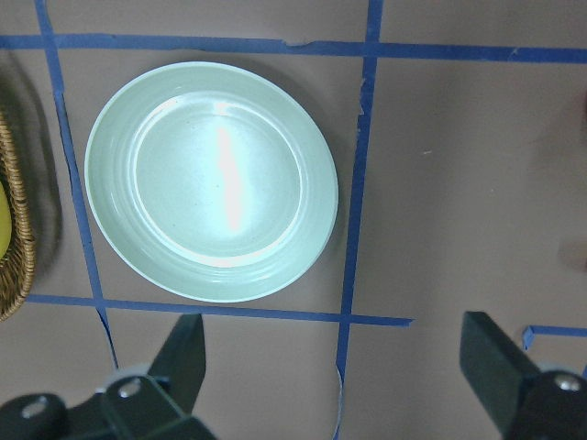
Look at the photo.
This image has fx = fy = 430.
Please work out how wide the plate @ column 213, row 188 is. roughly 19.5 centimeters
